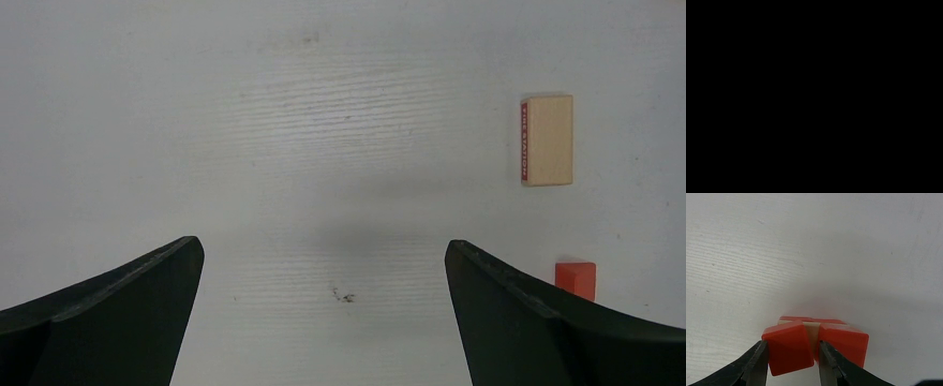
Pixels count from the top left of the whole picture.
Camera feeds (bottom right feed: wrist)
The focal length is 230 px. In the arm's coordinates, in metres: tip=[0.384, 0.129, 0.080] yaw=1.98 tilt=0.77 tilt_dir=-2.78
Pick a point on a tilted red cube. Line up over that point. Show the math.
Tilted red cube: at (789, 347)
Spot straight below the gripper: (792, 346)
Gap right in the picture ~ -0.001 m
Gap up in the picture ~ -0.001 m
Picture right, in the arm's axes = (cos(yaw), sin(yaw)) = (cos(1.98), sin(1.98)) = (-0.398, 0.917)
Picture up, in the arm's axes = (-sin(yaw), cos(yaw)) = (-0.917, -0.398)
Move = gap right * picture right + gap up * picture up = -0.001 * (-0.398, 0.917) + (-0.001) * (-0.917, -0.398) = (0.001, -0.001) m
New position = tip + move = (0.384, 0.129) + (0.001, -0.001) = (0.385, 0.128) m
Distance to move = sqrt(0.001**2 + (-0.001)**2) = 0.001 m
Lined up before moving (within 0.02 m)? 0.001 < 0.02, so yes
